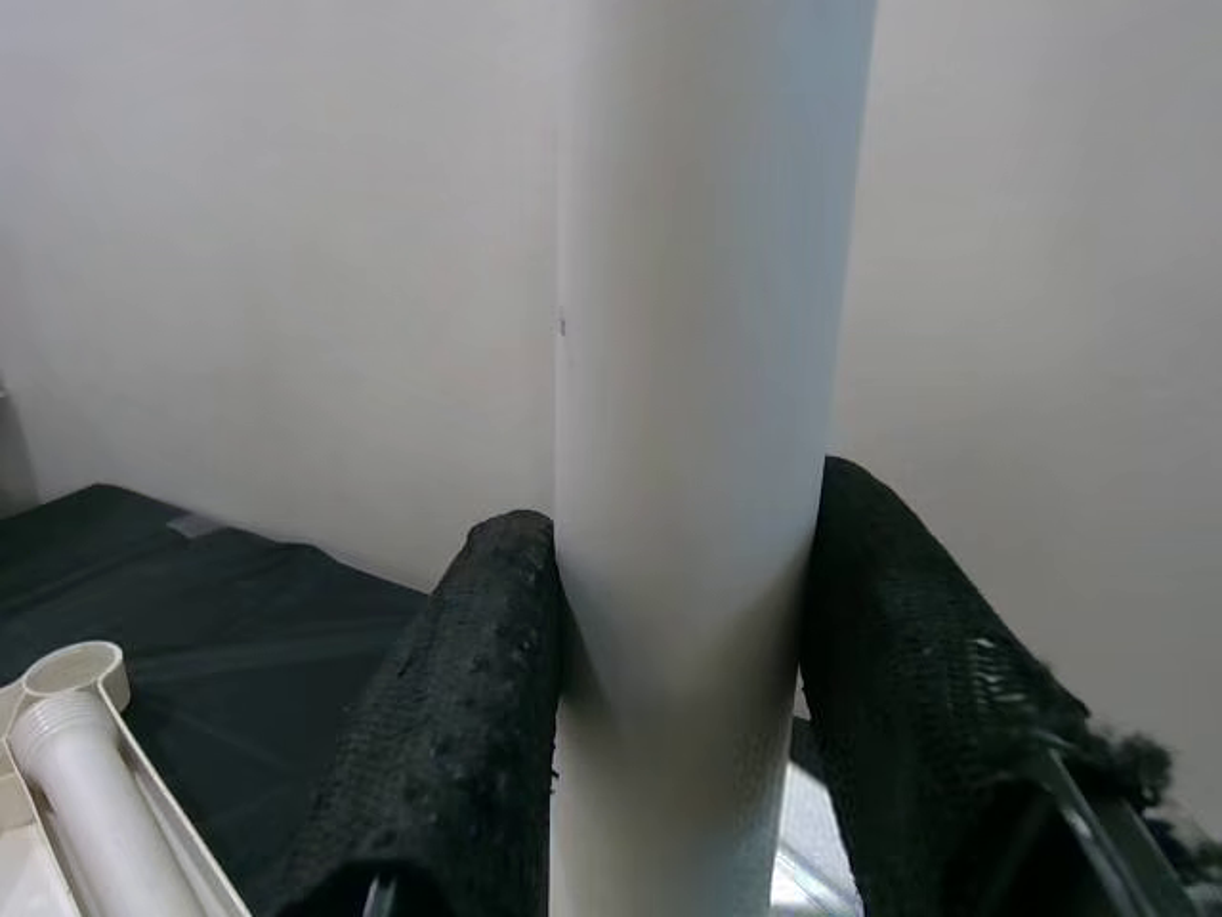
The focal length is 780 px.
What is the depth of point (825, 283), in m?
0.071
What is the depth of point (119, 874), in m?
0.341
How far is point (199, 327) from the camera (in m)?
0.766
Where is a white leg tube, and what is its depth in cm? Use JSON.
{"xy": [715, 119], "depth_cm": 6.5}
